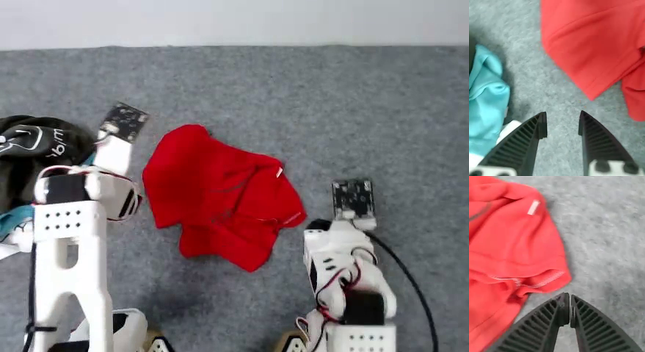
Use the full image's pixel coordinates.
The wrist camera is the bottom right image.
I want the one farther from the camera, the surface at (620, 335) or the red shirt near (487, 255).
The red shirt near (487, 255)
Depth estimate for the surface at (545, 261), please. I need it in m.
0.202m
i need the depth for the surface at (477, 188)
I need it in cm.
22.3cm
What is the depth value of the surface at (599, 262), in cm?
21.5cm
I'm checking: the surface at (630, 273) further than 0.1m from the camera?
Yes
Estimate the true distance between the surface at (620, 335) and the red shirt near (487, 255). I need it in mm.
155mm
